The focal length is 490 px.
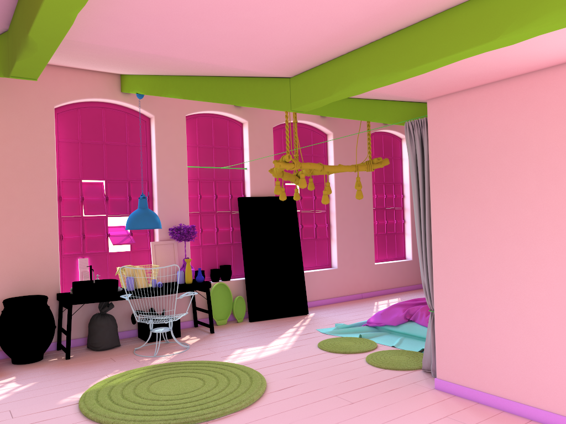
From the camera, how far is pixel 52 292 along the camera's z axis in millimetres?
7057

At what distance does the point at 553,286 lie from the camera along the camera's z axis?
399cm

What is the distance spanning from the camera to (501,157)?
4325mm

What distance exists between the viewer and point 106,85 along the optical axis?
7.55 m

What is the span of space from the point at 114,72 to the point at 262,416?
521 cm

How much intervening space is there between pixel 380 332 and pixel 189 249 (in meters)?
3.39

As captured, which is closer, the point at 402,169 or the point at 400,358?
the point at 400,358

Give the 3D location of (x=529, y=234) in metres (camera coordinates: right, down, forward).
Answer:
(2.08, 0.14, 4.14)

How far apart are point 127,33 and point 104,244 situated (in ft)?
17.4

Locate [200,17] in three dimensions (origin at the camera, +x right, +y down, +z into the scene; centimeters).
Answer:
(-46, -113, 276)

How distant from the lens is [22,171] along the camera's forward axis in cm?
687

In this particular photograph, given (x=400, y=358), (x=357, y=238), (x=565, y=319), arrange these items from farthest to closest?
(x=357, y=238) → (x=400, y=358) → (x=565, y=319)

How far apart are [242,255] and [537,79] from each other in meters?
5.75

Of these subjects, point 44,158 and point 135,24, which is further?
point 44,158

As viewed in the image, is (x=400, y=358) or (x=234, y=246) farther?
(x=234, y=246)

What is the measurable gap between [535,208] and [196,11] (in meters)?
3.12

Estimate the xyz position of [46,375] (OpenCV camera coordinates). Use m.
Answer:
(-2.83, 1.89, 5.88)

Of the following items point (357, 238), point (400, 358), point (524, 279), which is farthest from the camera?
point (357, 238)

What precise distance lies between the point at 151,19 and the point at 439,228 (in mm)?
3359

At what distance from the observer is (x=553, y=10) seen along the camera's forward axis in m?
2.30

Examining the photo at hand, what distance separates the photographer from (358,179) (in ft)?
20.9

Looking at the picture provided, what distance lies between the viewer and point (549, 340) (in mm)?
4023

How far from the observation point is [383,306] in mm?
9538
